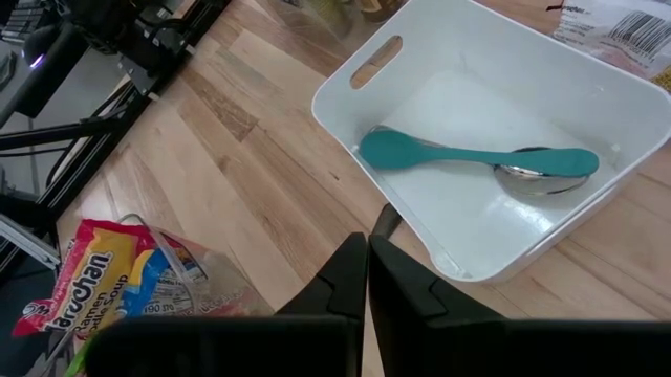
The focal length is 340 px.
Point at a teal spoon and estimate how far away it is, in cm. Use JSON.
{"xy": [392, 151], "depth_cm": 30.3}
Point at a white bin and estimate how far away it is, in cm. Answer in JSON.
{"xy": [485, 88], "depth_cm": 29.4}
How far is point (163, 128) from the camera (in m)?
0.563
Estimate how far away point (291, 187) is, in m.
0.370
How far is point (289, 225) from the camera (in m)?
0.351
